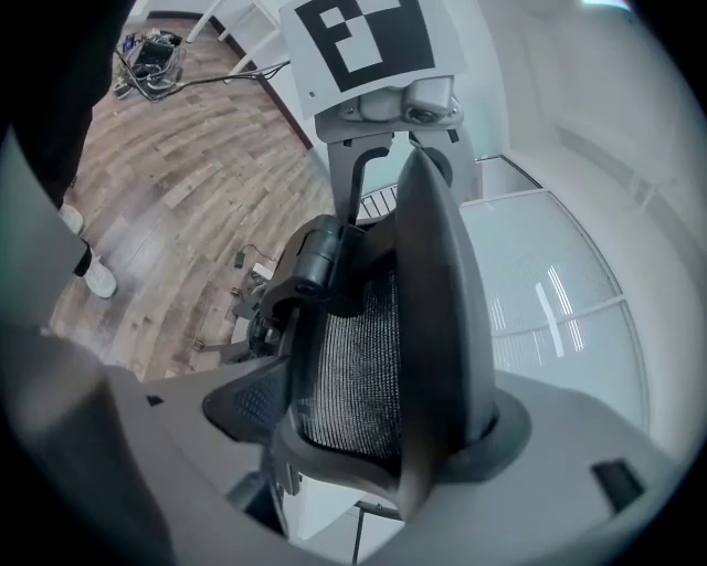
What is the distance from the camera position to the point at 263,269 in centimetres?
102.1

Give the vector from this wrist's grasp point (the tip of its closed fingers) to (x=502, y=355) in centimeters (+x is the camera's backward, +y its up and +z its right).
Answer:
(-53.9, -33.8, 75.5)

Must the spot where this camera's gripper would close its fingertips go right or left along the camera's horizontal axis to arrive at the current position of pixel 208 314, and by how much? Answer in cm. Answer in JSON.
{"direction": "left", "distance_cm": 79.8}

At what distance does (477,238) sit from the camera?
105.6cm

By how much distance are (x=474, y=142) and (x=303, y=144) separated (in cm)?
210.1

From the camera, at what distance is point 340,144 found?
103mm

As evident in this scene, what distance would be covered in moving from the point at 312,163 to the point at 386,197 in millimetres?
1139

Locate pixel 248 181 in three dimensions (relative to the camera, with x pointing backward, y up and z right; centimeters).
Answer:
(-103.9, 74.5, -82.5)

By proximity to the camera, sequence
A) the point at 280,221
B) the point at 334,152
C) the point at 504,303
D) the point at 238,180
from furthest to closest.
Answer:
the point at 280,221, the point at 238,180, the point at 504,303, the point at 334,152

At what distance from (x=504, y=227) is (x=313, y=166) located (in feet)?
7.041

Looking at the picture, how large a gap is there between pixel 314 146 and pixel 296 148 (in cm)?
28.9

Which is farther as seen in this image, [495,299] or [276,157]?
[276,157]

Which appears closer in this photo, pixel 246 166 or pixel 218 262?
pixel 218 262

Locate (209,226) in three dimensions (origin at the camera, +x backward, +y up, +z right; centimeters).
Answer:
(-78.4, 31.8, -87.8)

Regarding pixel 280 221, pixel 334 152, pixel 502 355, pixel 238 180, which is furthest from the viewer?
pixel 280 221

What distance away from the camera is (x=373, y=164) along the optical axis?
1.862 metres

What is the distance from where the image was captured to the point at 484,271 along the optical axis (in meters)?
0.921

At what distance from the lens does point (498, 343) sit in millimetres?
685

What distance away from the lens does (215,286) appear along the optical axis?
2.598 ft

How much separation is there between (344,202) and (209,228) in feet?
3.632

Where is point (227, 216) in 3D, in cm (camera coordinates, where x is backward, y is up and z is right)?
(-88.9, 41.0, -83.9)

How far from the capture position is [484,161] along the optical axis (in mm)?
1504

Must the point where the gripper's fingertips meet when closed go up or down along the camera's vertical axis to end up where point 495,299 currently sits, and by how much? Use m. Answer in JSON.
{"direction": "down", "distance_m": 0.064}

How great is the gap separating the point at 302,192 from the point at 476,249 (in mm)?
1681

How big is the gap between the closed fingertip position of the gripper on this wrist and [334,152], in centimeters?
14.9

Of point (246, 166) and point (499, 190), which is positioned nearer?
point (246, 166)

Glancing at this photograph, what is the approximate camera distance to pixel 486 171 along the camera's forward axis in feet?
5.083
